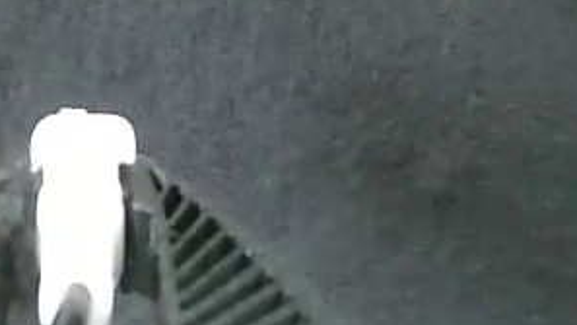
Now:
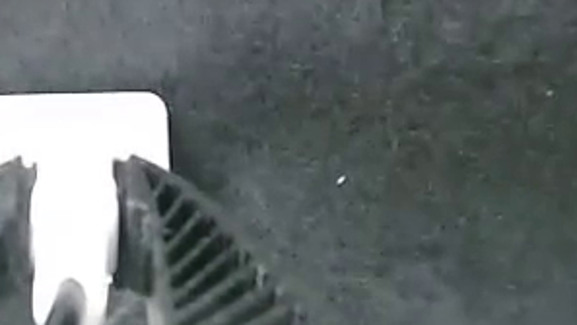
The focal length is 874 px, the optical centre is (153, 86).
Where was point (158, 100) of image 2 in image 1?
out of view
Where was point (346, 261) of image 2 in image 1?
out of view
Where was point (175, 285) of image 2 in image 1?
on the gripper
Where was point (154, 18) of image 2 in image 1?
out of view
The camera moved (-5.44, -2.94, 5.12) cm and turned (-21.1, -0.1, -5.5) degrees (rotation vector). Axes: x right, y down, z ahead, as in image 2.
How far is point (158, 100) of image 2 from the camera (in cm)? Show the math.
In image 1: out of view, so can't triangulate
Depth ≈ 14.7 cm
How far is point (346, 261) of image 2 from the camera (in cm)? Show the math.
In image 1: out of view, so can't triangulate
Depth ≈ 15.2 cm
